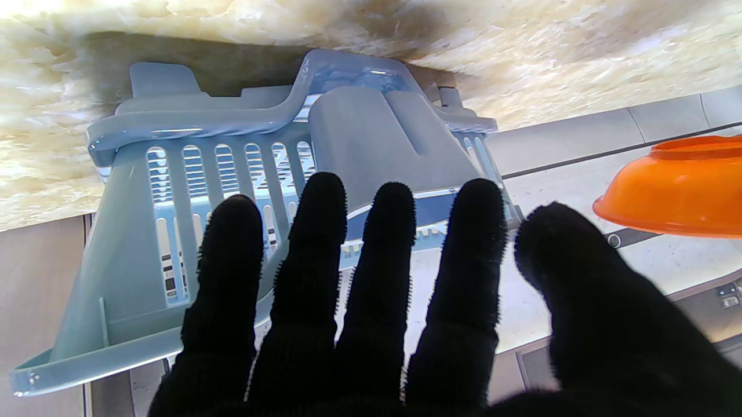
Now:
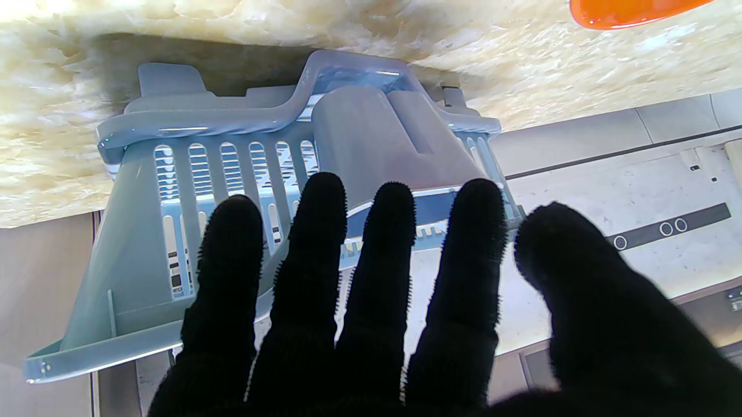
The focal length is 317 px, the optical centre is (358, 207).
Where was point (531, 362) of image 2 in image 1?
[528, 361]
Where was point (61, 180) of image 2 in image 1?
[50, 183]
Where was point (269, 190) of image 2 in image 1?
[265, 191]
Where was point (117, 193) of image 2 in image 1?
[108, 195]
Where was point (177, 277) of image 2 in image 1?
[171, 280]
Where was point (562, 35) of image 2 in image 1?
[558, 35]
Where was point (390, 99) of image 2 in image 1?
[388, 100]
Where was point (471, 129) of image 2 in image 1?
[468, 129]
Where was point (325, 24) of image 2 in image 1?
[321, 23]
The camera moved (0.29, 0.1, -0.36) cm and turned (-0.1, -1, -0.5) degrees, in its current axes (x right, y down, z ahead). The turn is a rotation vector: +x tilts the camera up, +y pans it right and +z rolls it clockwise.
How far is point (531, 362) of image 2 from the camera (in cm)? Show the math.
Match in image 1: (528, 361)
Lens distortion: small
Without the rotation = (528, 361) rotated by (0.1, 1, 0.5) degrees = (534, 363)
Shift in x = 534 − 531 = 3 px, too small to triangulate
Depth ≈ 61.9 cm
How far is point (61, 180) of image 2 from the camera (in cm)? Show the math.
Match in image 1: (50, 183)
Lens distortion: small
Without the rotation = (50, 183) rotated by (0.1, 1, 0.5) degrees = (61, 180)
Shift in x = 61 − 61 = 0 px, too small to triangulate
Depth ≈ 39.0 cm
